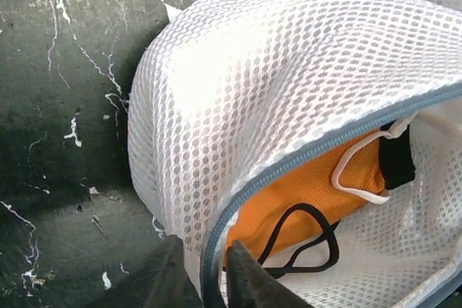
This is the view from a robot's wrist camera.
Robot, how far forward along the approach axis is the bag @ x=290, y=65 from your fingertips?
about 4.9 cm

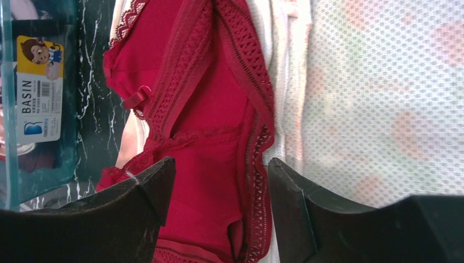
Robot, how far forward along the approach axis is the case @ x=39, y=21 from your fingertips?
about 19.5 cm

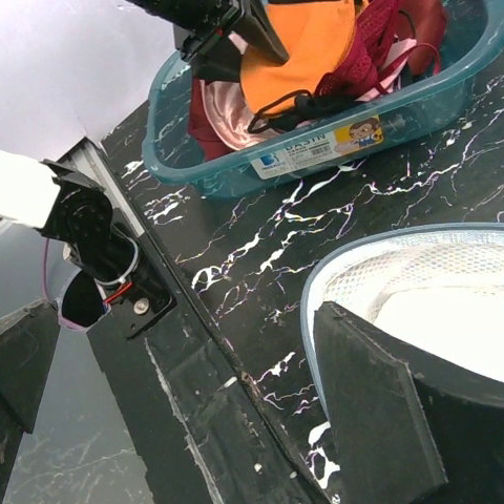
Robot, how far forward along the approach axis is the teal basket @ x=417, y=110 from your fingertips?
about 26.9 cm

